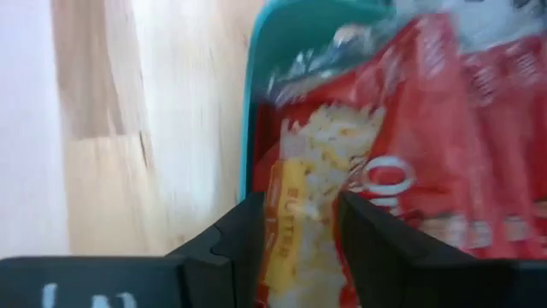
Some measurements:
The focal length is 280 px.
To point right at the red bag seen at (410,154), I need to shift 3.9 centimeters to the right and 2.0 centimeters up.
